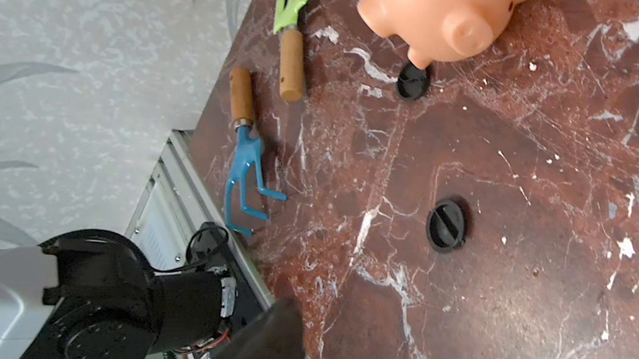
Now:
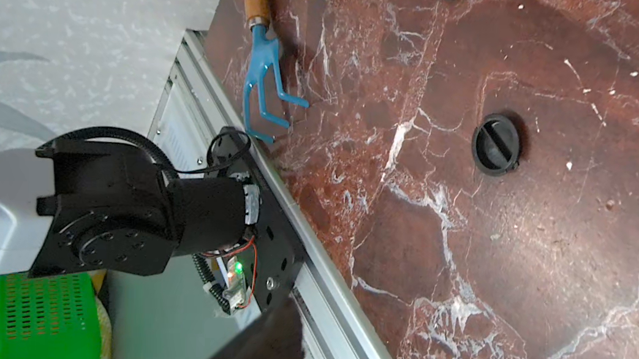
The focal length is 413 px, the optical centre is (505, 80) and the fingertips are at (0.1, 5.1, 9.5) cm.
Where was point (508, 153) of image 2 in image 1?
[456, 232]
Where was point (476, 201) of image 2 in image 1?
[430, 277]
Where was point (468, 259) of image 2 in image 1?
[424, 332]
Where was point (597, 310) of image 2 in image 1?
out of view
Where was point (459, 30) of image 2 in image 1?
[417, 128]
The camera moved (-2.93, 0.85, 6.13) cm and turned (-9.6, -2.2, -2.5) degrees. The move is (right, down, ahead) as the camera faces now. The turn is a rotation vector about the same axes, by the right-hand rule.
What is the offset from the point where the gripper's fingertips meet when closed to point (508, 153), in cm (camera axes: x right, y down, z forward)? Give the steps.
Same point in image 1: (456, 232)
Lens distortion: small
With the camera's turn undone = (456, 232) rotated by (9.6, 2.2, 2.5) degrees = (469, 155)
Parallax in x = 469 − 508 = -39 px
Pixels from centre = 469 − 505 = -36 px
Depth = (focal length × move right − pixels from centre × move ahead) ÷ parallax = (413 × (-2.93) − (-36) × 6.13) ÷ (-39) = (-1210.09 − (-220.68)) ÷ (-39) = -989.41 ÷ (-39) = 25.4 cm
Right of the camera ≈ 0.2 cm
Down from the camera ≈ 4.2 cm
Offset = (right, down, depth) − fingertips = (0.2, 4.2, 25.4) − (0.1, 5.1, 9.5) = (0.1, -0.9, 15.9) cm
Between the fingers? no
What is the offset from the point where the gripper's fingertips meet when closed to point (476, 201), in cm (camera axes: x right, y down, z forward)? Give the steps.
Same point in image 1: (430, 277)
Lens distortion: small
With the camera's turn undone = (430, 277) rotated by (9.6, 2.2, 2.5) degrees = (444, 194)
Parallax in x = 444 − 476 = -32 px
Pixels from centre = 444 − 505 = -61 px
Depth = (focal length × move right − pixels from centre × move ahead) ÷ parallax = (413 × (-2.93) − (-61) × 6.13) ÷ (-32) = (-1210.09 − (-373.93)) ÷ (-32) = -836.16 ÷ (-32) = 26.1 cm
Right of the camera ≈ -1.8 cm
Down from the camera ≈ 7.1 cm
Offset = (right, down, depth) − fingertips = (-1.8, 7.1, 26.1) − (0.1, 5.1, 9.5) = (-1.9, 2.0, 16.6) cm
Between the fingers? no
